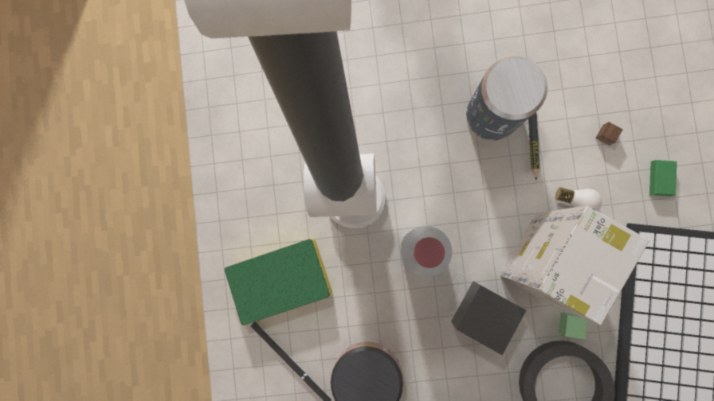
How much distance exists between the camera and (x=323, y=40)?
0.241m

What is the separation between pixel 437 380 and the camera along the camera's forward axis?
62.4 cm

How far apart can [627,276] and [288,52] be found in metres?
0.372

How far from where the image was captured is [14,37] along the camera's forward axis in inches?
56.58

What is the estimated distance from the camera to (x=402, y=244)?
542 mm

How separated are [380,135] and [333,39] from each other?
1.313 ft

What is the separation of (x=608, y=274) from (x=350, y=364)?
29.9 cm

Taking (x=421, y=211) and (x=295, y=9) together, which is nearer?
(x=295, y=9)

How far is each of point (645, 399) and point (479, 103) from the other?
0.390 m

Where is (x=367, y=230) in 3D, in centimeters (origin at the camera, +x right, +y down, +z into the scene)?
(1.3, 3.7, 64.2)

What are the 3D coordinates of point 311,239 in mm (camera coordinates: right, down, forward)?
(-55, 47, 628)

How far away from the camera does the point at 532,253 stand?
54.2 cm

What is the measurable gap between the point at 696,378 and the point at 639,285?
12.2 centimetres

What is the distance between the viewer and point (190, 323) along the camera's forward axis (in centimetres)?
134.5

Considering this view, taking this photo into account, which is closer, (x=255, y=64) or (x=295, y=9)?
(x=295, y=9)

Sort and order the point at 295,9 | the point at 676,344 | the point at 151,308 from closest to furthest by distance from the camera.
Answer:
the point at 295,9 < the point at 676,344 < the point at 151,308

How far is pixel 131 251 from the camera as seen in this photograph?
1370 mm

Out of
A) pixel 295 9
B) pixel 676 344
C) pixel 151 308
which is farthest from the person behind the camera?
pixel 151 308

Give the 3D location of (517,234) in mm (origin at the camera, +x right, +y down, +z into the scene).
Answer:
(196, 41, 629)

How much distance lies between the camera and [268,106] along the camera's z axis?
663 millimetres

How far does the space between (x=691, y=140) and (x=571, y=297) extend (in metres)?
0.314

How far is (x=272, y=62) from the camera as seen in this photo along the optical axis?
0.811ft
